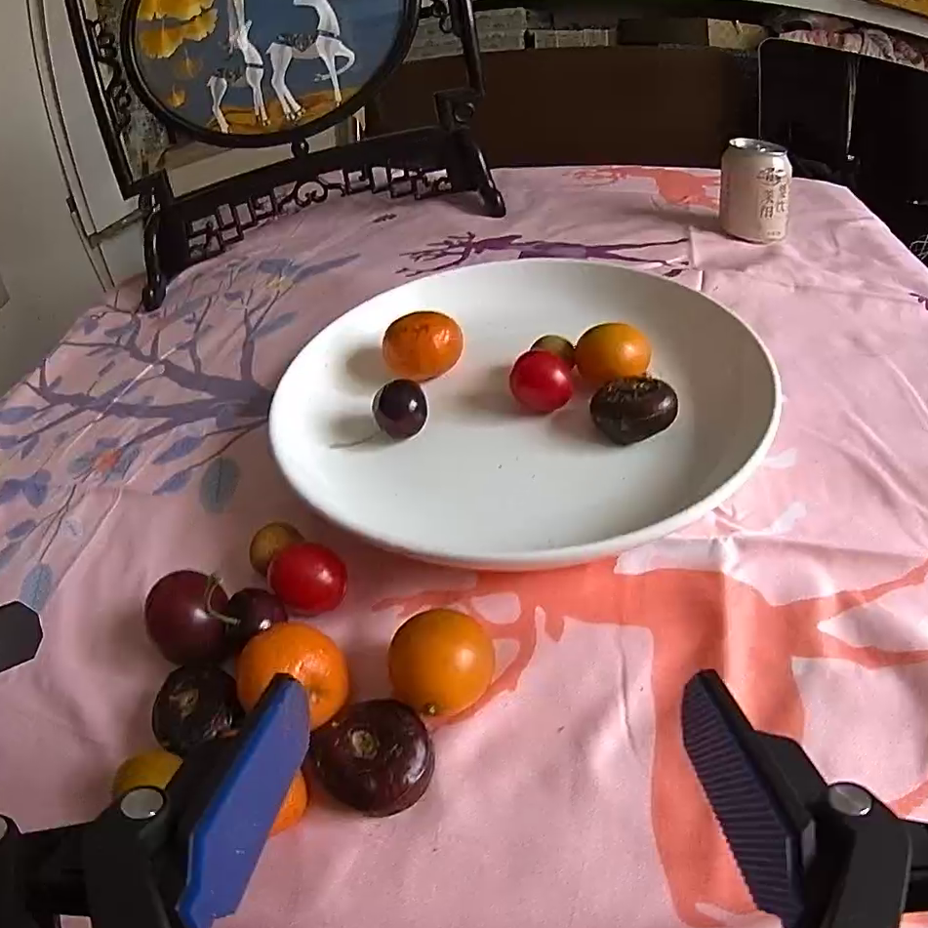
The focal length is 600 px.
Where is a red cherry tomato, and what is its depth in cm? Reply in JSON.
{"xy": [543, 382], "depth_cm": 28.7}
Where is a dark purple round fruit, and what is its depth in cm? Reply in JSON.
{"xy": [374, 761], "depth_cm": 17.6}
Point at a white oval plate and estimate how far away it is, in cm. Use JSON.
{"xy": [494, 488], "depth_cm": 27.1}
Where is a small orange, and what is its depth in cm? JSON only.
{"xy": [299, 651], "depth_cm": 18.8}
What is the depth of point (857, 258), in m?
0.422
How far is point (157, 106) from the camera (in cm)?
42.2
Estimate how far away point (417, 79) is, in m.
1.038
